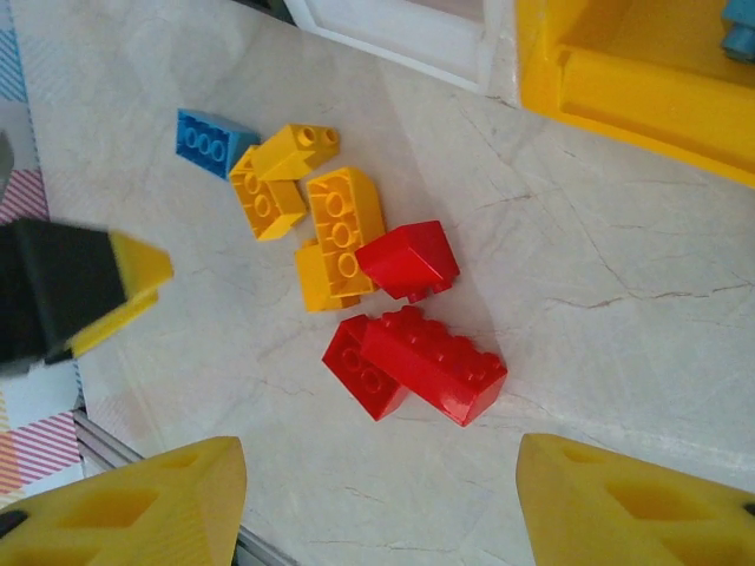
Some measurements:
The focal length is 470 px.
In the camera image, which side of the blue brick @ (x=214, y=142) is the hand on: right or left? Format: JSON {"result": "right"}
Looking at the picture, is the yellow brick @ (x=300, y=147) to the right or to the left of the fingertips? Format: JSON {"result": "left"}
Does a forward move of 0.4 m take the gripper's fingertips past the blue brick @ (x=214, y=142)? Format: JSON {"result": true}
